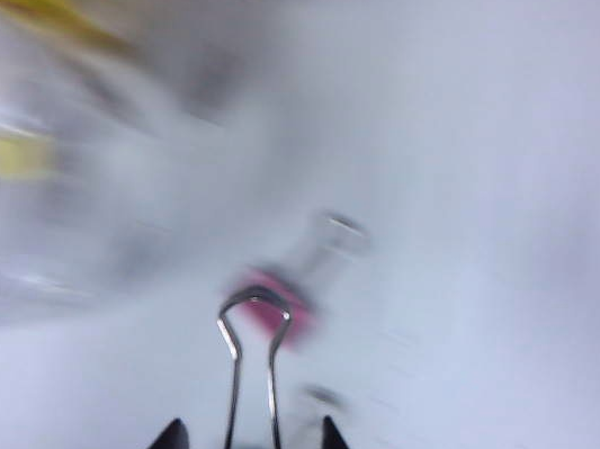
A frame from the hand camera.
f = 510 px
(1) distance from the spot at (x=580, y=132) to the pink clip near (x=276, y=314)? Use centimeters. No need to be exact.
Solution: approximately 12 cm
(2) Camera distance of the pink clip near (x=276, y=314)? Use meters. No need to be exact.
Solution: approximately 0.18 m
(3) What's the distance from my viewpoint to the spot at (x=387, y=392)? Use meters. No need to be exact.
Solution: approximately 0.17 m
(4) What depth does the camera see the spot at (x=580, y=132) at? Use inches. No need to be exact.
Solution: approximately 6 in
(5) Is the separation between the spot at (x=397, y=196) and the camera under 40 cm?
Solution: yep
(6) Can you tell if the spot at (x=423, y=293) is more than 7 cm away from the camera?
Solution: yep
